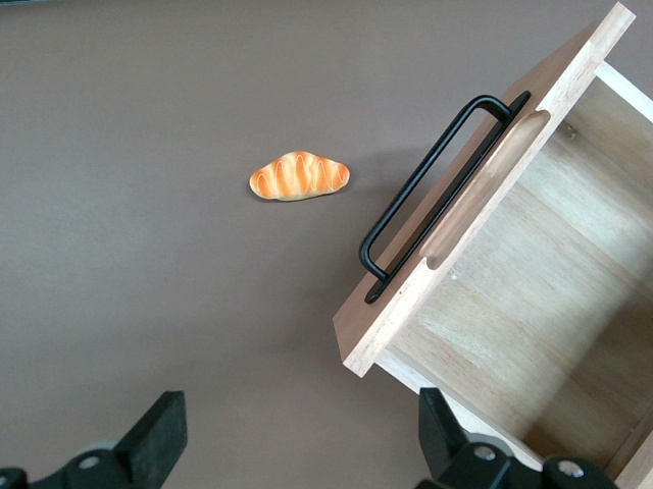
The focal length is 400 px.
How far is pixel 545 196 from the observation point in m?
0.37

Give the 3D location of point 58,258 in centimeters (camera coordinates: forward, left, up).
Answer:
(54.3, 37.4, -1.1)

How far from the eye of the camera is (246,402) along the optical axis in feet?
1.83

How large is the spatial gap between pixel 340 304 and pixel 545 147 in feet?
1.04

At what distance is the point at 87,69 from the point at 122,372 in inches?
16.60

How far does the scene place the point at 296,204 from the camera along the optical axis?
553 millimetres

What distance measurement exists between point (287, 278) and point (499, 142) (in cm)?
34.5

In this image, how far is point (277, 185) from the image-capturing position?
52.6 cm

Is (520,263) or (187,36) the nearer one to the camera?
(520,263)

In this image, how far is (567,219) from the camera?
376mm

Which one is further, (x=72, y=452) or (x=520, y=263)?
(x=72, y=452)

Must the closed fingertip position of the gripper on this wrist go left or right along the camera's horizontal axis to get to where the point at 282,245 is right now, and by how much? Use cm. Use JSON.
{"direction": "left", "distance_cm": 5.4}

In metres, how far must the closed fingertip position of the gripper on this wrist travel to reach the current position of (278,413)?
0.44

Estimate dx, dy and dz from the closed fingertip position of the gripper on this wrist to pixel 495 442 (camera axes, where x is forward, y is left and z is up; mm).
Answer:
(99, -123, -76)

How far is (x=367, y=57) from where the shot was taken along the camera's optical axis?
0.56m

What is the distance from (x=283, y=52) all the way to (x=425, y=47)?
20.2cm

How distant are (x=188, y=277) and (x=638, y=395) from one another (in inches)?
21.01

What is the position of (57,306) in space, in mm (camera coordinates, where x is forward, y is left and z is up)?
(545, 377, -78)

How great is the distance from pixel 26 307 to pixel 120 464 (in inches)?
22.38

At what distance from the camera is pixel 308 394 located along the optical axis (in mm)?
560

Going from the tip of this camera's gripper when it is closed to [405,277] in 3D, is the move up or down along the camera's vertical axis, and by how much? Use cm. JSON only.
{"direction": "up", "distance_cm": 3.4}

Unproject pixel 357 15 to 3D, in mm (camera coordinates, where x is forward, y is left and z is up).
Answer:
(553, -40, 330)

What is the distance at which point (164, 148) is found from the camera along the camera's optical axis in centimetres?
54.5

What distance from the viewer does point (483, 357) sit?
14.79 inches

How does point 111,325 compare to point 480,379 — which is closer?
point 480,379
